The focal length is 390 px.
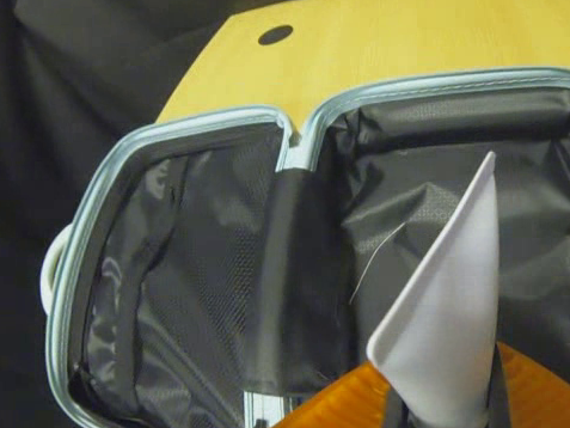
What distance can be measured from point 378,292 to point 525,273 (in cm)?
10.1

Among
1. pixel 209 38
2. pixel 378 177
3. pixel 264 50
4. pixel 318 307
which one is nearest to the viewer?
pixel 318 307

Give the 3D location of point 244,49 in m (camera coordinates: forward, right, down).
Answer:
(0.521, -0.081, -0.263)

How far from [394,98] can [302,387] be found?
229mm

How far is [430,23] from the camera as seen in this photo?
40.6 centimetres

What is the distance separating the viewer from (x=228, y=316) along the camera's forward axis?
0.247m

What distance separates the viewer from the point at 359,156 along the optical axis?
0.992 feet

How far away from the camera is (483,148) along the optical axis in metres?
0.263

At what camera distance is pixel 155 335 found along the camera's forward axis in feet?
0.860

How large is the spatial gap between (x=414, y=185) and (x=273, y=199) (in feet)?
0.355

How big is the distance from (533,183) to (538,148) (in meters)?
0.037

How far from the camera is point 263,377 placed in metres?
0.192

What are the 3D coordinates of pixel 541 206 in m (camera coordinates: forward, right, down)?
(0.222, 0.177, -0.005)

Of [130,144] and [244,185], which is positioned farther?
[130,144]

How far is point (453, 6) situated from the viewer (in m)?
0.412

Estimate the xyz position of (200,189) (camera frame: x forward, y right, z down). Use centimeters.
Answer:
(33.0, -7.6, -2.2)

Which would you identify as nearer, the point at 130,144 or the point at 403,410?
the point at 403,410

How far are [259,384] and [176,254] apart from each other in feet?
0.485

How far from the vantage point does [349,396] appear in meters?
0.107

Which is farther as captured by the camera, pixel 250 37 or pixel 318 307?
pixel 250 37

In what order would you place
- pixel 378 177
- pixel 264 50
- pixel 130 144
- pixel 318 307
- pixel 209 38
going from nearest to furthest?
pixel 318 307 < pixel 378 177 < pixel 130 144 < pixel 264 50 < pixel 209 38

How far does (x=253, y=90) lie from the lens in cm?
44.9

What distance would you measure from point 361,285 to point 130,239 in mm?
221
